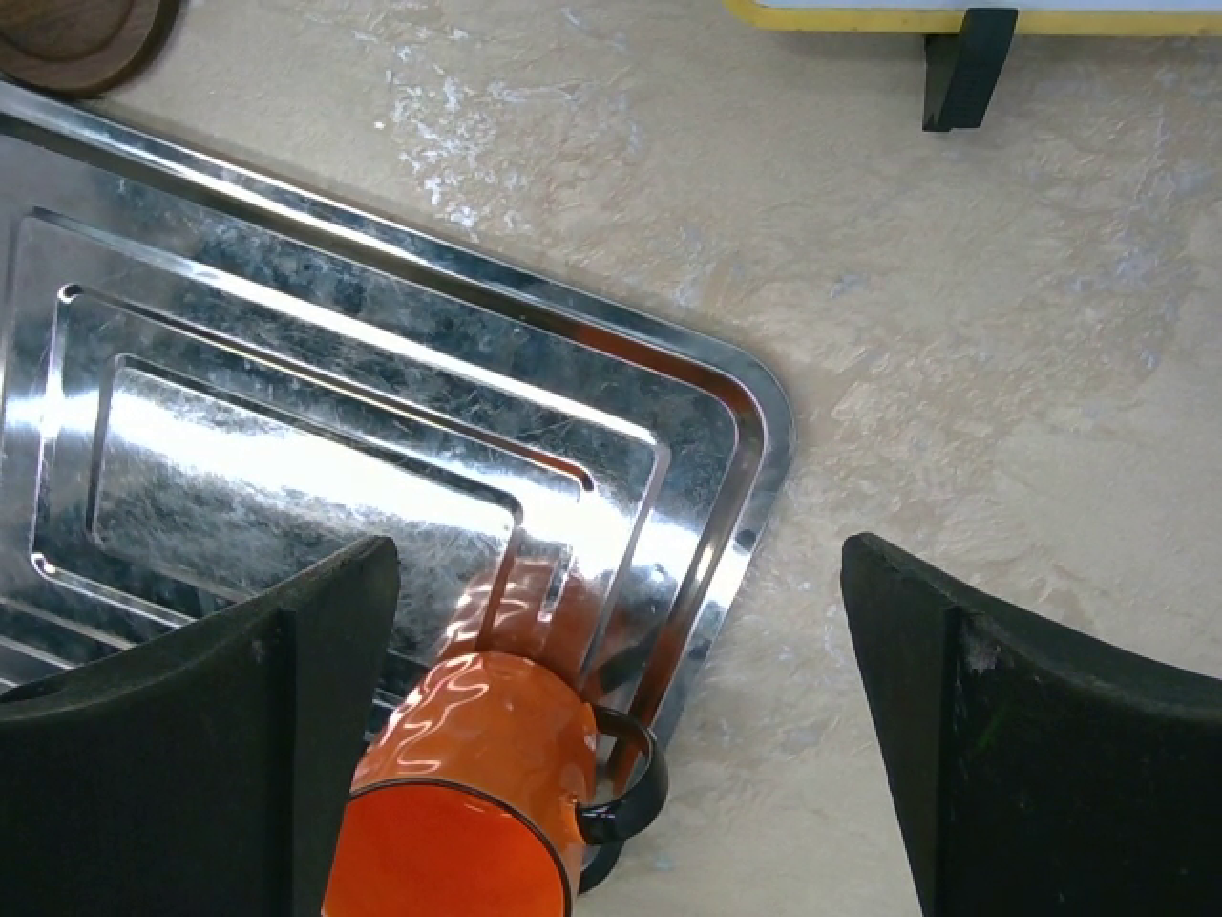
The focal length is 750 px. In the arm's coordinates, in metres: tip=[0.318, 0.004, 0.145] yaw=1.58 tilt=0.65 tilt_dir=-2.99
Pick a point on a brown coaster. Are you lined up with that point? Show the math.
Brown coaster: at (62, 46)
Going straight down, the gripper lands at: (660, 422)
Error right in the image ≈ -0.208 m
Error up in the image ≈ 0.133 m
Image right, in the arm's axes = (cos(yaw), sin(yaw)) = (cos(1.58), sin(1.58)) = (-0.009, 1.000)
Image up, in the arm's axes = (-sin(yaw), cos(yaw)) = (-1.000, -0.009)
Move = error right × image right + error up × image up = -0.208 × (-0.009, 1.000) + 0.133 × (-1.000, -0.009) = (-0.131, -0.209) m
Goal = tip + move = (0.318, 0.004) + (-0.131, -0.209) = (0.187, -0.205) m
Length of the move = √((-0.131)² + (-0.209)²) = 0.247 m
Lined up (within 0.02 m)? 0.247 ≥ 0.02, so no
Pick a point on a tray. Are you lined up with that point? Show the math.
Tray: at (260, 373)
Going straight down, the gripper lands at: (660, 422)
Error right in the image ≈ -0.156 m
Error up in the image ≈ 0.017 m
Image right, in the arm's axes = (cos(yaw), sin(yaw)) = (cos(1.58), sin(1.58)) = (-0.009, 1.000)
Image up, in the arm's axes = (-sin(yaw), cos(yaw)) = (-1.000, -0.009)
Move = error right × image right + error up × image up = -0.156 × (-0.009, 1.000) + 0.017 × (-1.000, -0.009) = (-0.016, -0.156) m
Goal = tip + move = (0.318, 0.004) + (-0.016, -0.156) = (0.302, -0.152) m
Length of the move = √((-0.016)² + (-0.156)²) = 0.157 m
Lined up (within 0.02 m)? 0.157 ≥ 0.02, so no
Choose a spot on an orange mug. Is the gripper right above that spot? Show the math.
Orange mug: at (472, 820)
Going straight down, the gripper lands at: (660, 422)
Error right in the image ≈ -0.053 m
Error up in the image ≈ -0.112 m
Image right, in the arm's axes = (cos(yaw), sin(yaw)) = (cos(1.58), sin(1.58)) = (-0.009, 1.000)
Image up, in the arm's axes = (-sin(yaw), cos(yaw)) = (-1.000, -0.009)
Move = error right × image right + error up × image up = -0.053 × (-0.009, 1.000) + (-0.112) × (-1.000, -0.009) = (0.112, -0.052) m
Goal = tip + move = (0.318, 0.004) + (0.112, -0.052) = (0.430, -0.048) m
Length of the move = √(0.112² + (-0.052)²) = 0.123 m
Lined up (within 0.02 m)? 0.123 ≥ 0.02, so no
